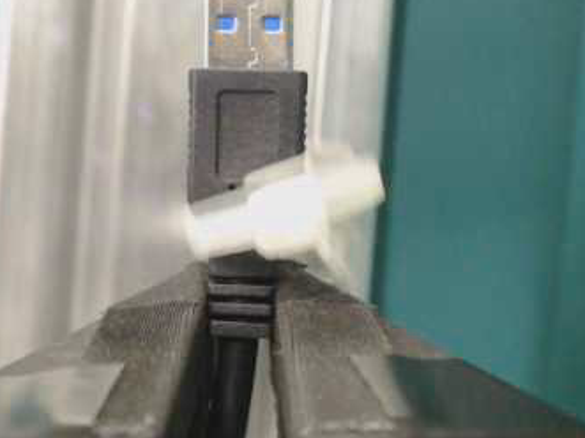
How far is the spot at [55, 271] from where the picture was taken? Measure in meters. 0.187 metres
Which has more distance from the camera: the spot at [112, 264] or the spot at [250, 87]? the spot at [112, 264]
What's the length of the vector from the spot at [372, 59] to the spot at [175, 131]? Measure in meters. 0.034 metres
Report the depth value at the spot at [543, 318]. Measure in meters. 0.219 metres
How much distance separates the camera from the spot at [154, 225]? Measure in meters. 0.191 metres
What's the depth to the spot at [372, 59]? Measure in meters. 0.188 metres
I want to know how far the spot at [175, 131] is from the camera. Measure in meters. 0.191 metres
